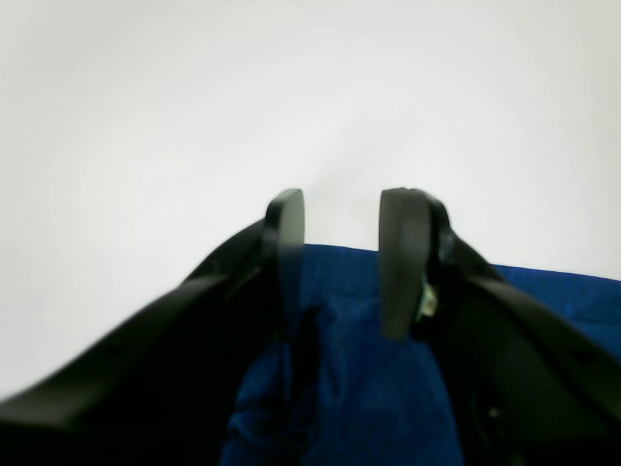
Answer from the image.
**Tell me how far into the scene the surface at [161, 60] sits, measured from the camera. Answer in a sentence.**
Seen from the camera, the surface at [161, 60] lies at a depth of 7.5 inches.

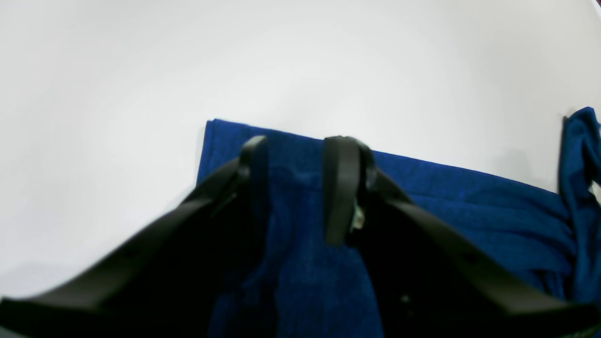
**Tell me how far into the scene the surface at [49, 206] sits, measured from the camera. Answer in a sentence.**
Seen from the camera, the surface at [49, 206] lies at a depth of 4.9 inches.

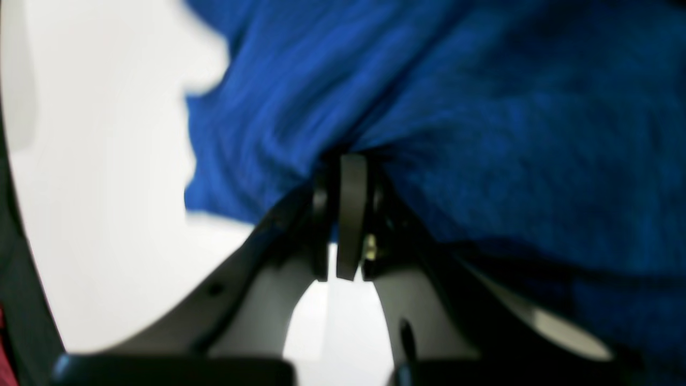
**Tell me how far into the scene the surface at [181, 147] sits, measured from the camera. Answer in a sentence.**
Seen from the camera, the surface at [181, 147] lies at a depth of 6.4 inches.

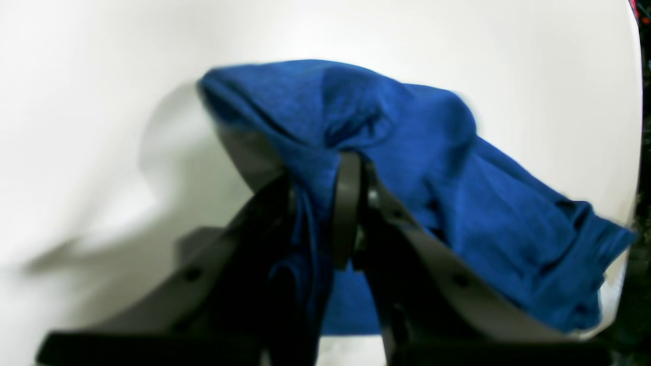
**Tell me how far into the scene the surface at [150, 218] sits, measured from the camera. Answer in a sentence.**
Seen from the camera, the surface at [150, 218] lies at a depth of 4.6 inches.

